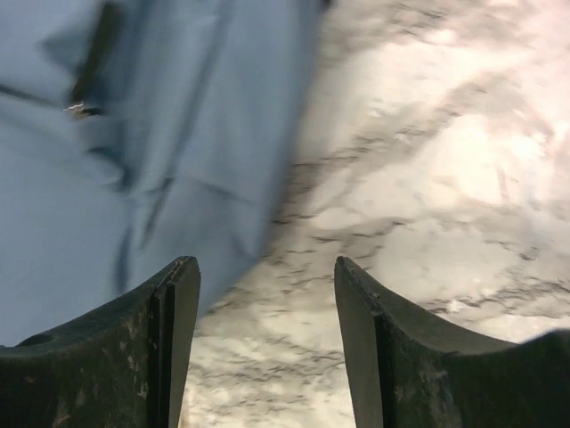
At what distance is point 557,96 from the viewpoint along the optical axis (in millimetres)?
176

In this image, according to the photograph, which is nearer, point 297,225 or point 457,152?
point 457,152

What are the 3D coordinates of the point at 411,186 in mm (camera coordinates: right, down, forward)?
(66, -14, 202)

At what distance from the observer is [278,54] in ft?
0.53

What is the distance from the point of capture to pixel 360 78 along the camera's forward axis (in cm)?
20.4

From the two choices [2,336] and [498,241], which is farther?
[2,336]

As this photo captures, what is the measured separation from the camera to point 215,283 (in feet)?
0.68

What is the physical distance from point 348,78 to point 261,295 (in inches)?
5.33

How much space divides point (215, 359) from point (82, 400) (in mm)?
206

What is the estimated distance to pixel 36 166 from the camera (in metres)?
0.22

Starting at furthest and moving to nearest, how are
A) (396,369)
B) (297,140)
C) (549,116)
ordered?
(297,140), (549,116), (396,369)

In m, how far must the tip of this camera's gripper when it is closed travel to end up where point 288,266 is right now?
0.08

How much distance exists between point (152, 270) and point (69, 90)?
9.6 centimetres

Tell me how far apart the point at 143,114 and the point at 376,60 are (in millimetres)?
121

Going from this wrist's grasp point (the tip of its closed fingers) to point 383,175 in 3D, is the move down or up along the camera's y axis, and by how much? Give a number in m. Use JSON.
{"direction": "up", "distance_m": 0.040}

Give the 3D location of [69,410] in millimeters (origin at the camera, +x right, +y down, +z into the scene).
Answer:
(-34, 31, 59)

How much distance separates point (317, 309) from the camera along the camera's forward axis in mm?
227

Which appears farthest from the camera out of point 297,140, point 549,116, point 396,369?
point 297,140

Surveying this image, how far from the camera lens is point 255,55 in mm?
165

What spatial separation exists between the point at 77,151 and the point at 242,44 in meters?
0.10

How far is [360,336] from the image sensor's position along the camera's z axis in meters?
0.10

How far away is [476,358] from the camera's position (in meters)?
0.04

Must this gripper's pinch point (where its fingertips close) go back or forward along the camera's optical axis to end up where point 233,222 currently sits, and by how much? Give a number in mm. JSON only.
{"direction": "forward", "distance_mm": 46}

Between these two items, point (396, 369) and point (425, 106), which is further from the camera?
point (425, 106)

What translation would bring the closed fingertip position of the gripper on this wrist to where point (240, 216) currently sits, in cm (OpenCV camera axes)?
(-1.5, -1.9, 4.5)

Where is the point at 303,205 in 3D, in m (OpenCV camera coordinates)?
(0.010, -0.005, 0.222)

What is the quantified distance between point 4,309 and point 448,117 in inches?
10.75
